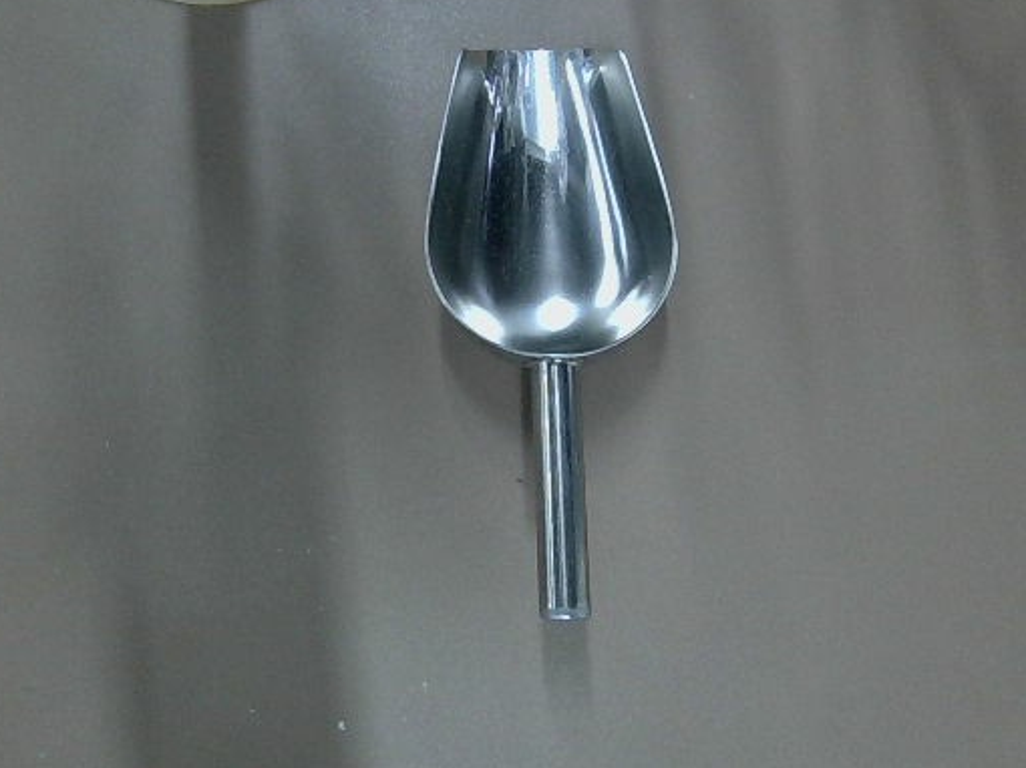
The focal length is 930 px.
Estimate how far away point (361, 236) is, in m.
0.40
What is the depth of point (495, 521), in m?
0.39
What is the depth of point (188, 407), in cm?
38.8
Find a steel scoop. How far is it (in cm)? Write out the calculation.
Location: (550, 250)
Endpoints: (551, 51), (551, 620)
Apparent size = 620 - 51 = 569 px
True size ≈ 23.1 cm
Distance from the camera = focal length × true size / apparent size = 930 × 23.1 / 569 = 37.8 cm
